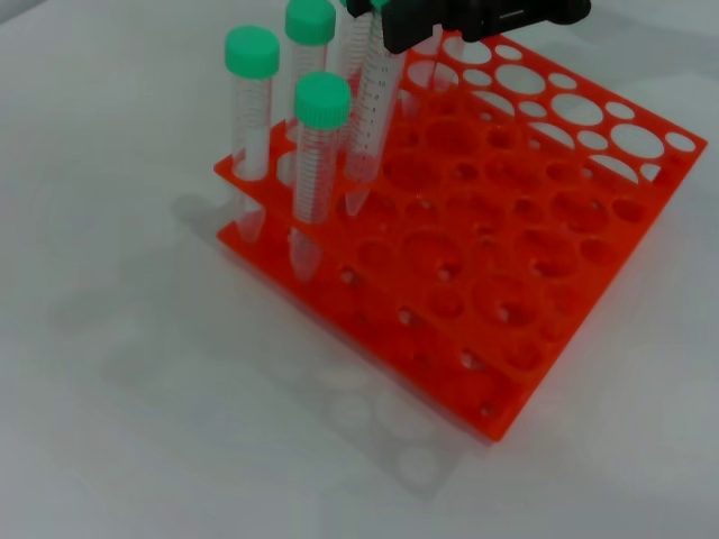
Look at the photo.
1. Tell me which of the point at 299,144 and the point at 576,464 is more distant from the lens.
point at 576,464
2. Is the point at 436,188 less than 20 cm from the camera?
nope
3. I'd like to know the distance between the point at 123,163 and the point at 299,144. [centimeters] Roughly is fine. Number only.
15
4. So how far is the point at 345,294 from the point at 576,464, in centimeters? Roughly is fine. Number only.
12
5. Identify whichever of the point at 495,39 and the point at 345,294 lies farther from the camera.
point at 495,39
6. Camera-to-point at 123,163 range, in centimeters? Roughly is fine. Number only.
35
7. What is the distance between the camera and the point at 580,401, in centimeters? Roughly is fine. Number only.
30
